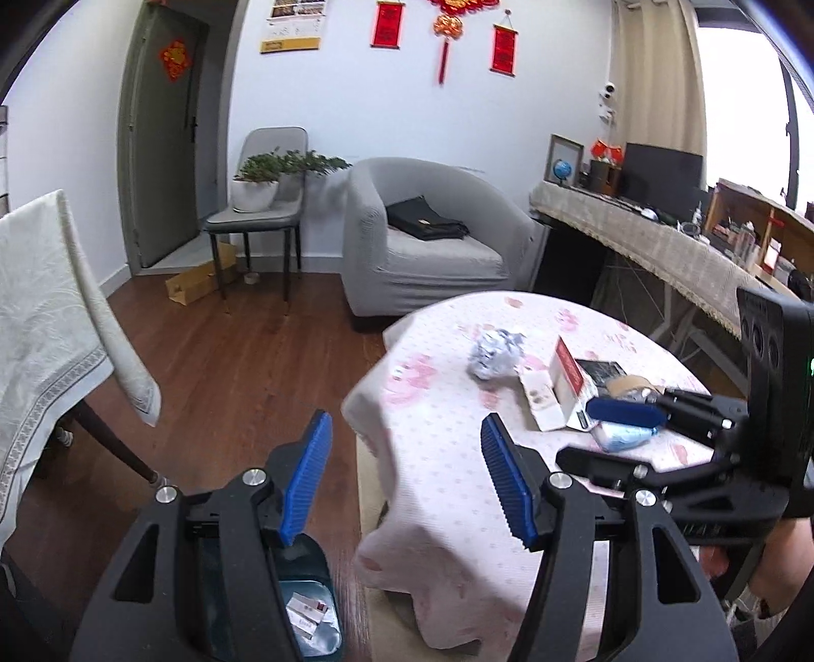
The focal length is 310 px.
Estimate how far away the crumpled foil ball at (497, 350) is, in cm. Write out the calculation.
Physical span ≈ 4.7 cm
Edges: (490, 380), (503, 329)
Apparent span = √((503 − 490)² + (380 − 329)²) = 53 px
Distance from the camera = focal length × physical span ÷ apparent span = 310 × 4.7 ÷ 53 = 27.5 cm
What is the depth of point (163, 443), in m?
0.68
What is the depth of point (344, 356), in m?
1.13
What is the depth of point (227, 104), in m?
1.11
